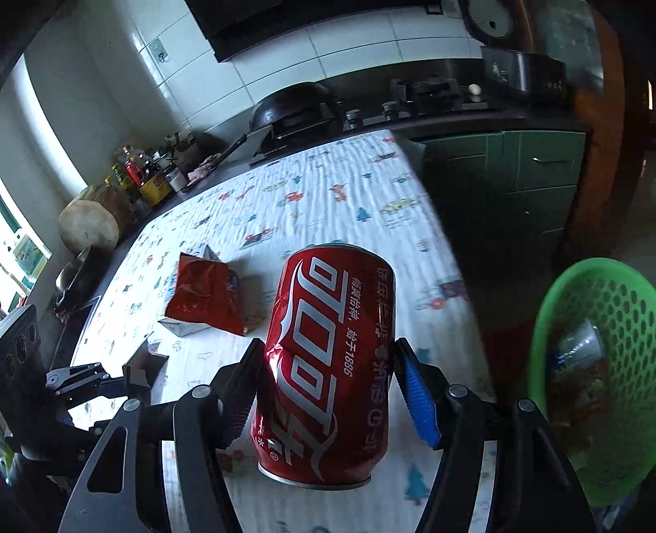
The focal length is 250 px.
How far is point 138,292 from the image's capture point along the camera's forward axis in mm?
401

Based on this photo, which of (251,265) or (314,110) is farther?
(314,110)

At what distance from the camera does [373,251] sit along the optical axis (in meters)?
0.26

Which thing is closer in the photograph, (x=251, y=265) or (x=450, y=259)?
(x=450, y=259)

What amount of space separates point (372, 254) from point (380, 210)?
19.8 centimetres

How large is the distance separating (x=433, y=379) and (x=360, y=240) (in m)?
0.21

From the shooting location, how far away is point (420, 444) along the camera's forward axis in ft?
0.45

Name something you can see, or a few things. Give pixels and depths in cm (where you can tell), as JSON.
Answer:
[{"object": "dented red Coca-Cola can", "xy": [328, 369], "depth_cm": 9.2}, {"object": "green perforated basket", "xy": [591, 369]}]

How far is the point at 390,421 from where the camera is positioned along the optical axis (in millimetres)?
155

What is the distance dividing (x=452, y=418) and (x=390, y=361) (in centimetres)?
4.3

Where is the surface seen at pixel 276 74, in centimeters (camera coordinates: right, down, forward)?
(-20.4, -83.5, 76.1)

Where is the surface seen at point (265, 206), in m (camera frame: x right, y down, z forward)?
(-0.105, -0.124, 0.406)

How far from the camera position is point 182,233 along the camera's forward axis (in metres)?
0.48

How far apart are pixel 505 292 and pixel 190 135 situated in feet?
4.85

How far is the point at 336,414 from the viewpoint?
3.30 inches

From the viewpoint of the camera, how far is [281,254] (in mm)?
307

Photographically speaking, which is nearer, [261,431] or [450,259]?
[261,431]

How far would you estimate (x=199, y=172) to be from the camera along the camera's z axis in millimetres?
760
